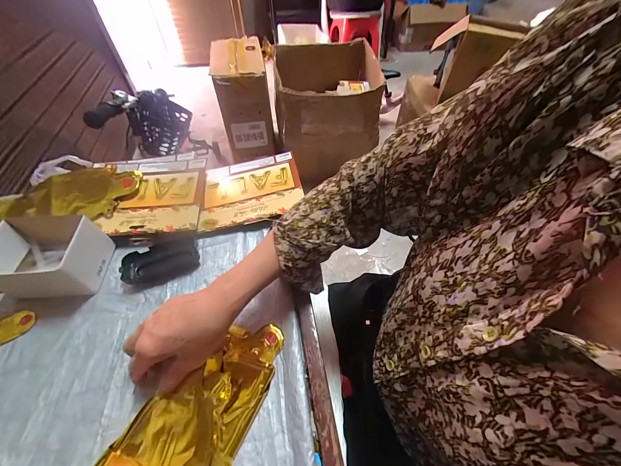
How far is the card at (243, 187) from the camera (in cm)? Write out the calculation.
Opposite edges: (199, 213), (302, 189)
Physical size ≈ 20.1 cm
Apparent size = √((302 - 199)² + (213 - 189)²) = 106 px
Focal length ≈ 270 px
Depth = focal length · physical size / apparent size = 270 · 20.1 / 106 = 51.2 cm
